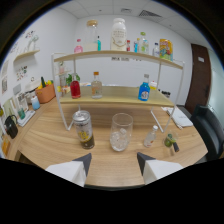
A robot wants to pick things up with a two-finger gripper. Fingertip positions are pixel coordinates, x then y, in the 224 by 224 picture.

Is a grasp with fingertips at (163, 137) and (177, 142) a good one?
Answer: Yes

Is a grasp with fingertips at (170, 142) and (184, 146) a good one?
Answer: No

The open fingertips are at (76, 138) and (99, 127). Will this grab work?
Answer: No

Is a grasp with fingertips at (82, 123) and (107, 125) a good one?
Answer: No

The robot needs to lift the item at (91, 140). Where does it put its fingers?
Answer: [[71, 125], [94, 120]]

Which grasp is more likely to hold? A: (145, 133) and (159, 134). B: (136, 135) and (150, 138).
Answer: A

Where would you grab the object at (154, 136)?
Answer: [[144, 132], [159, 135]]

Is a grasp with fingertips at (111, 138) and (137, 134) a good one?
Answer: No

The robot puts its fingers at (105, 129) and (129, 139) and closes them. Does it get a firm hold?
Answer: No

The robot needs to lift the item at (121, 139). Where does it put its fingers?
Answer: [[108, 125], [135, 128]]

